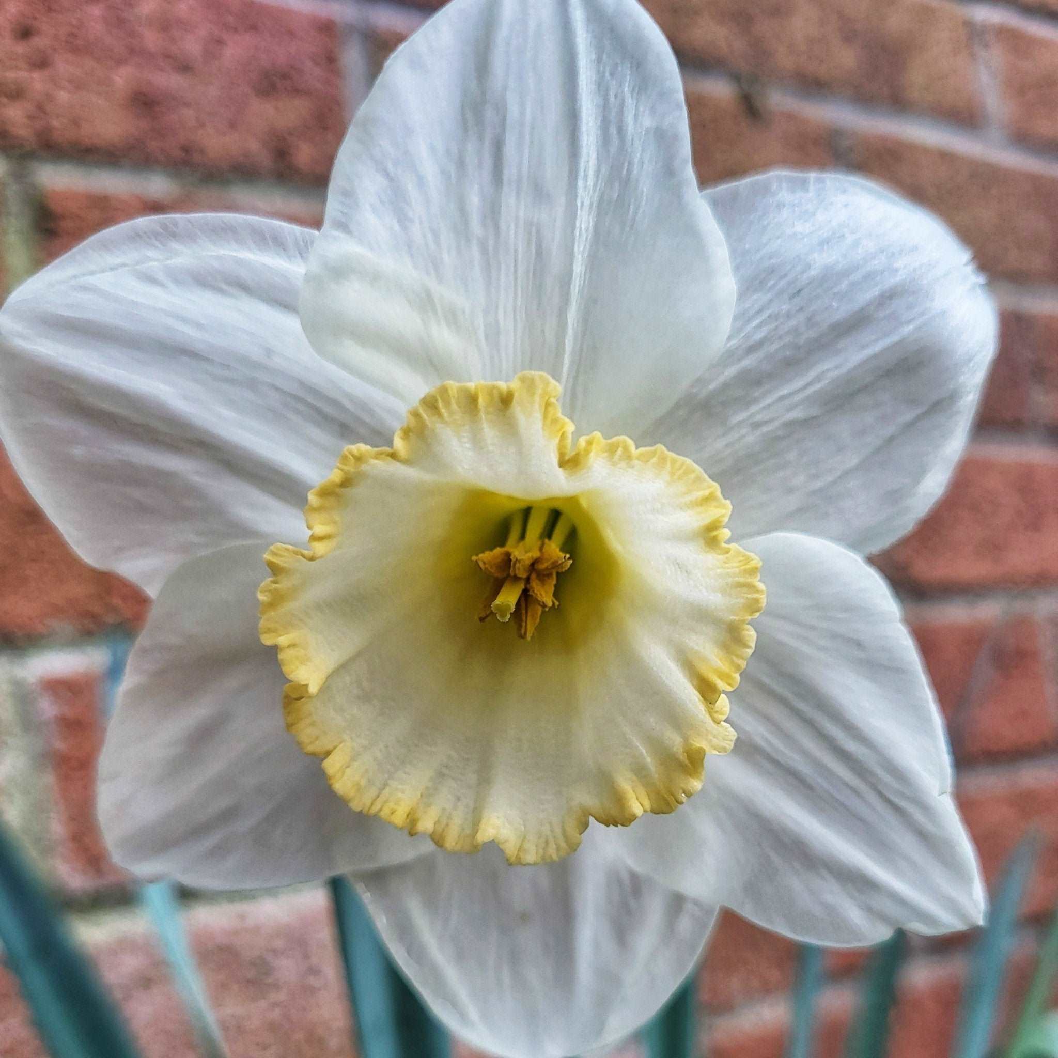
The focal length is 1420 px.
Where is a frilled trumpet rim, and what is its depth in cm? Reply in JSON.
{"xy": [479, 681], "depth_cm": 14.0}
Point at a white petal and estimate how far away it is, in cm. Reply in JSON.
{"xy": [824, 772], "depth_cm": 13.5}
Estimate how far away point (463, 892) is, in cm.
13.9
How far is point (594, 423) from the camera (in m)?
0.133
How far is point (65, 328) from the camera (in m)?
0.123
